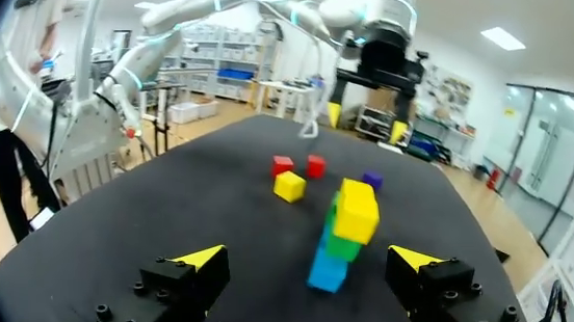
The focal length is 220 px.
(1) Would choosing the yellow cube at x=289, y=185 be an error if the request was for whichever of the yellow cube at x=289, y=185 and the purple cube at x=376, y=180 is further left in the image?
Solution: no
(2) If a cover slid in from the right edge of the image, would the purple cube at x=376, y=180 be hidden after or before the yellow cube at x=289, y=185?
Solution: before
